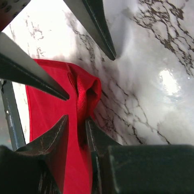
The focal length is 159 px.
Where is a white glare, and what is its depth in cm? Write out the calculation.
Location: (169, 80)
Endpoints: (162, 70), (175, 93)
Size in the image = sqrt((175 - 162)^2 + (93 - 70)^2) = 26 px
Physical size ≈ 1.8 cm
Distance = focal length * physical size / size in the image = 159 * 1.8 / 26 = 11.0 cm
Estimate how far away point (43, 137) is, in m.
0.09
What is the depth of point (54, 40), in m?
0.23
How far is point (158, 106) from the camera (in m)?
0.12
